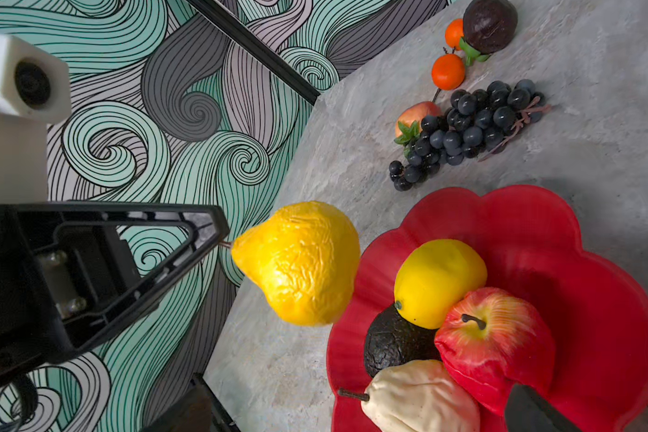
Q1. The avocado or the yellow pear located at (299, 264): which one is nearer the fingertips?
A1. The yellow pear, it's closer.

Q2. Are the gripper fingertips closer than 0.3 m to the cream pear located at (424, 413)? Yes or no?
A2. yes

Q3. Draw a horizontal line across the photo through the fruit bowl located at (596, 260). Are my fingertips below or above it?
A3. The fingertips appear below the fruit bowl located at (596, 260) in the photo.

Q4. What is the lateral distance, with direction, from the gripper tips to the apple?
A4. Should be 0.084 m to the right.

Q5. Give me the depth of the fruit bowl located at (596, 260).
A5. It's 0.178 m away.

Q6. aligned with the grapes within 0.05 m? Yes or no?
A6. no

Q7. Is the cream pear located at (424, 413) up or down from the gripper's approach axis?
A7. It's down in the gripper's frame.

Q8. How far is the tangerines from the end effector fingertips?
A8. Looks like 0.408 m.

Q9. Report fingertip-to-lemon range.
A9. About 0.147 m from the lemon.

